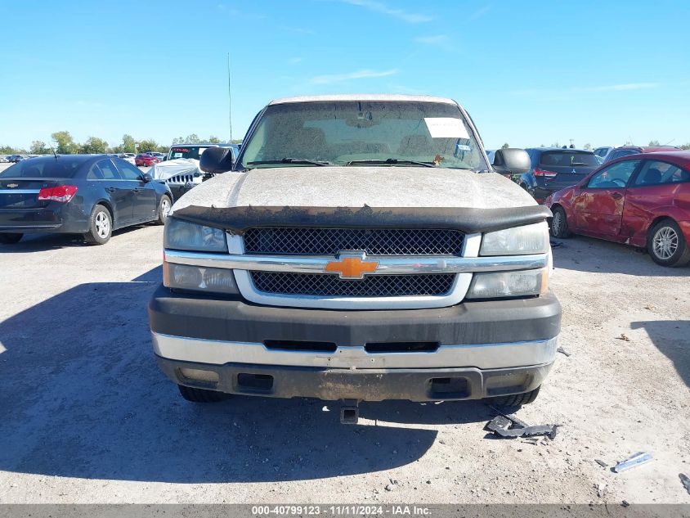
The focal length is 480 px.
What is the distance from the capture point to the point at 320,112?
3.94 m

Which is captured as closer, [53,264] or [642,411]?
[642,411]

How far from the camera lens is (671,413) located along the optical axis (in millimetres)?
3082

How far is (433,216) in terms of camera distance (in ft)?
7.43

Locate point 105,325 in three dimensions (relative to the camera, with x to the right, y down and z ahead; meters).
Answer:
(-2.30, 0.64, 4.62)

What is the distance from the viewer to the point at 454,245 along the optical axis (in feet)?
7.64

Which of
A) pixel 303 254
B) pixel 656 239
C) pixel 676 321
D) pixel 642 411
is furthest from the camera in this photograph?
pixel 656 239

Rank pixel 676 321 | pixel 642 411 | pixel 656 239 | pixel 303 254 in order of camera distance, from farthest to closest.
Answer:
pixel 656 239 > pixel 676 321 > pixel 642 411 > pixel 303 254

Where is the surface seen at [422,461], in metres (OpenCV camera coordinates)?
(0.43, 1.11, 2.64)

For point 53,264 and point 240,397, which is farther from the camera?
point 53,264

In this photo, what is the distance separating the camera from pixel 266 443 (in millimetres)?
2791

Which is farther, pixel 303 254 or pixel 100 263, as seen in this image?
pixel 100 263

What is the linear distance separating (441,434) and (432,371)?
34.3 inches

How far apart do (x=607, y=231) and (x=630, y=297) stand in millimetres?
2779

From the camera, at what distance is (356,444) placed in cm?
279

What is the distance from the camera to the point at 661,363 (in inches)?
149

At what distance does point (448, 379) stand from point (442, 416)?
90 cm

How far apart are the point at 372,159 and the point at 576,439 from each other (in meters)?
2.25

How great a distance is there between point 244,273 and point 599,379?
9.16 ft

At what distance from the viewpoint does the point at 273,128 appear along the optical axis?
387 cm

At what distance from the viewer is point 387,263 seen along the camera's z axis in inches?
89.2

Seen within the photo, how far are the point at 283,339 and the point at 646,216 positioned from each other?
22.3 ft

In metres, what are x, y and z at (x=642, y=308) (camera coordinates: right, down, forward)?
(3.15, 0.53, 5.08)
